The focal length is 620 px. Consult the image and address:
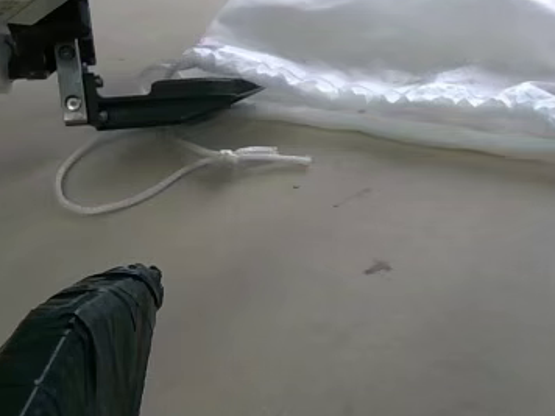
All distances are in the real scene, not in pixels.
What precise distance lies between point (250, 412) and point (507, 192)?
0.438ft

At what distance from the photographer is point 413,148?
262 mm

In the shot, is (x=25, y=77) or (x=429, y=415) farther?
(x=25, y=77)

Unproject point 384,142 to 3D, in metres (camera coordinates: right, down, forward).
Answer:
(0.046, -0.029, 0.268)

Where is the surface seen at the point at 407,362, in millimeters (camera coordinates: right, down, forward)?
(38, 46, 177)

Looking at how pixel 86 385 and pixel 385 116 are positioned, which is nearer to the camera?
pixel 86 385

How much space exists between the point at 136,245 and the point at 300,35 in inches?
5.11

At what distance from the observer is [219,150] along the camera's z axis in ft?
0.883

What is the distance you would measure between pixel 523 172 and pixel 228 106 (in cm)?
12.7

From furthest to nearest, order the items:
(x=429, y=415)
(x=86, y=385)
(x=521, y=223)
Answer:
(x=521, y=223)
(x=429, y=415)
(x=86, y=385)

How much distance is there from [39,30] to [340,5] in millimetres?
134

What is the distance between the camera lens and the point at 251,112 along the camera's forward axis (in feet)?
0.936

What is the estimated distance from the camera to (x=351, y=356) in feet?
0.598

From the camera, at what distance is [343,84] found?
0.903 feet

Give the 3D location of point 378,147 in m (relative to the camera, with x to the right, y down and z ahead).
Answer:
(0.043, -0.026, 0.266)

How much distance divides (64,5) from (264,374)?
0.149 metres

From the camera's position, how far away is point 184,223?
0.240 meters

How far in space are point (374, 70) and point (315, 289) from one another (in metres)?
0.119

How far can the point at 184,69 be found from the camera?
29.1 centimetres

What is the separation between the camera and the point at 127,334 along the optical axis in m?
0.086

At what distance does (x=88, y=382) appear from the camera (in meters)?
0.071

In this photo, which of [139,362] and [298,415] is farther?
[298,415]

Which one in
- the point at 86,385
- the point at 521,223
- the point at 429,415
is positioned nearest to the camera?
the point at 86,385
